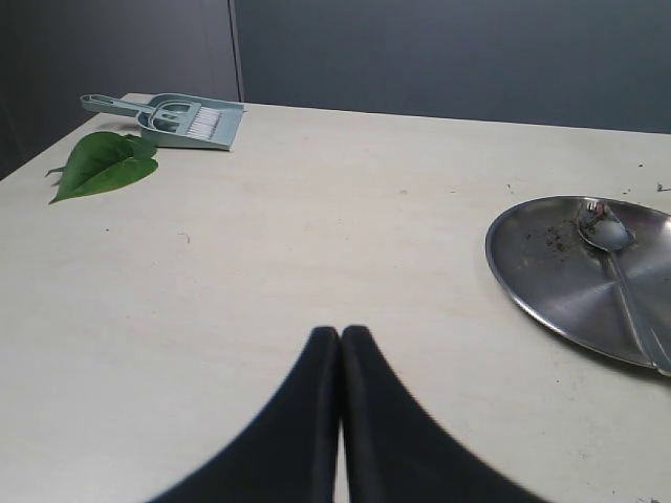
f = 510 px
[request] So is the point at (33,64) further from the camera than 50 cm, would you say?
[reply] Yes.
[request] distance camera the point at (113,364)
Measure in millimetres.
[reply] 335
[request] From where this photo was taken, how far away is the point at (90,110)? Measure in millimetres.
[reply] 625
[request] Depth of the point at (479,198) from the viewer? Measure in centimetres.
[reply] 51.0
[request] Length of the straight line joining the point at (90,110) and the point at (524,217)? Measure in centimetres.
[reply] 50.7
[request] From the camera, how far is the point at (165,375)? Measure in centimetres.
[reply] 32.7
